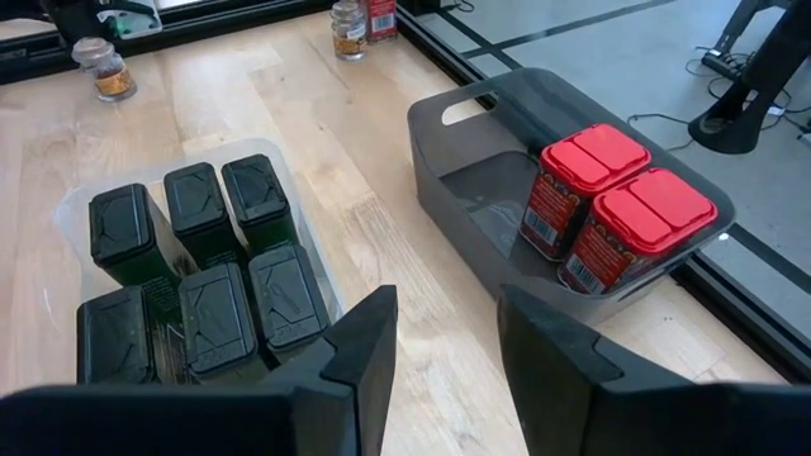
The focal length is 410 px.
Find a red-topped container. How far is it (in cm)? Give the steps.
Pixel: (654, 210)
Endpoints: (561, 277), (688, 185)
Size in the image = sqrt((688 - 561)^2 + (277 - 185)^2) = 157 px
True size ≈ 9.9 cm
Depth = focal length * true size / size in the image = 410 * 9.9 / 157 = 25.9 cm
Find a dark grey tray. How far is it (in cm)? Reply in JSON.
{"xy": [474, 164], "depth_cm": 39.0}
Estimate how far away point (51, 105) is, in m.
0.451
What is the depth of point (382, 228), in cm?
34.2
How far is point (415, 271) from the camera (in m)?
0.314
